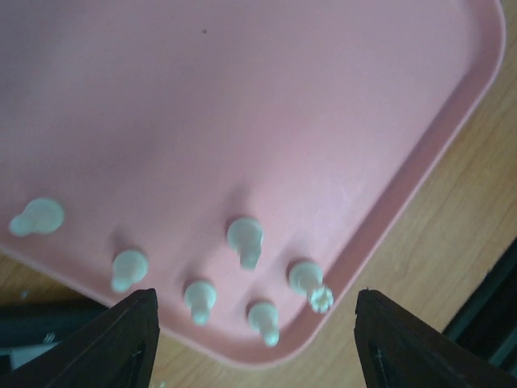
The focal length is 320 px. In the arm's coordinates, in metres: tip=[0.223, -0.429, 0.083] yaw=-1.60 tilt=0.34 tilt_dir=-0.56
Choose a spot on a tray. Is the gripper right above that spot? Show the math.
Tray: pixel (283, 121)
Spot straight below the gripper: (234, 247)
Offset right in the picture: about 0.024 m
Offset up in the picture: about 0.061 m
Picture right, in the arm's axes = (cos(yaw), sin(yaw)) = (cos(-1.60), sin(-1.60)) = (-0.029, -1.000)
Picture up, in the arm's axes = (-sin(yaw), cos(yaw)) = (1.000, -0.029)
Move = offset right * picture right + offset up * picture up = 0.024 * (-0.029, -1.000) + 0.061 * (1.000, -0.029) = (0.060, -0.026) m
Goal = tip + move = (0.223, -0.429) + (0.060, -0.026) = (0.283, -0.455) m
Length of the move = sqrt(0.060^2 + (-0.026)^2) = 0.065 m
Lined up (within 0.02 m)? 0.065 >= 0.02, so no
